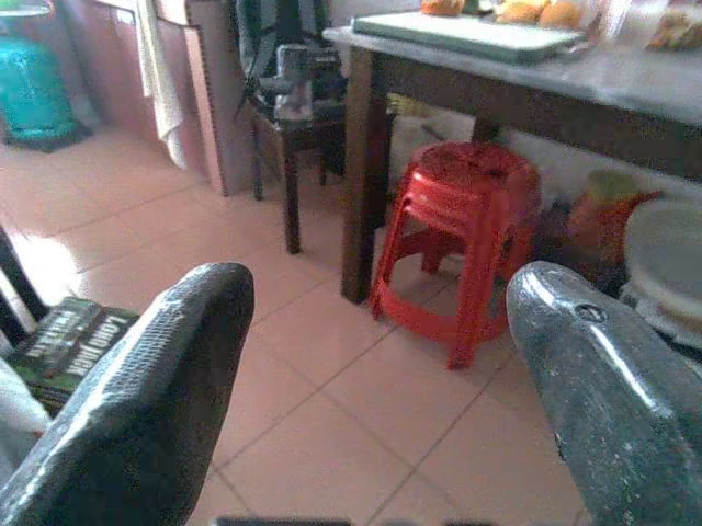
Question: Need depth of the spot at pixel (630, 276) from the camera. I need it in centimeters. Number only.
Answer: 100.7

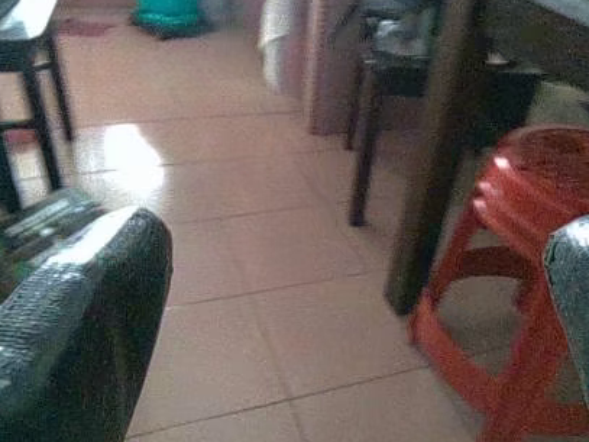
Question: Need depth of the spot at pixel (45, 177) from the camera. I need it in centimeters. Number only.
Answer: 133.9

